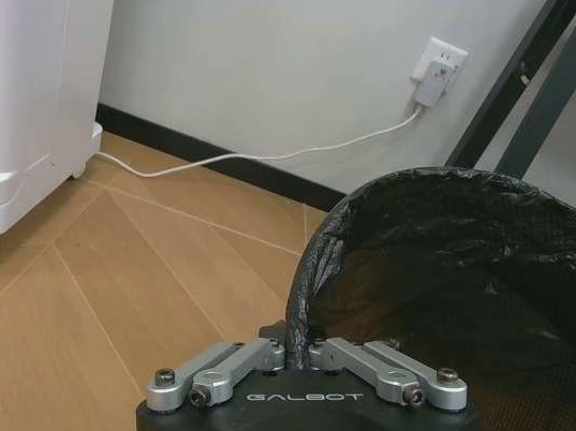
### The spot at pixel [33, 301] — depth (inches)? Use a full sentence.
Measured from the camera, the spot at pixel [33, 301] is 19.5 in away.

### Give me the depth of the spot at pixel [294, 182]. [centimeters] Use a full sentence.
From the lens, the spot at pixel [294, 182] is about 100.3 cm away.

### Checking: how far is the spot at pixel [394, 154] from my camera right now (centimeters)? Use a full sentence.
Looking through the camera, the spot at pixel [394, 154] is about 97.5 cm away.

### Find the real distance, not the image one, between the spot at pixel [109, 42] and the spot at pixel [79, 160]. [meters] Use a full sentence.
The segment joining the spot at pixel [109, 42] and the spot at pixel [79, 160] has a length of 0.337 m.

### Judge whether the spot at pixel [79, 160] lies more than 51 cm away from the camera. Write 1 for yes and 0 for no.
1

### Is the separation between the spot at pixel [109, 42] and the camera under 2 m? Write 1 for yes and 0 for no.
1

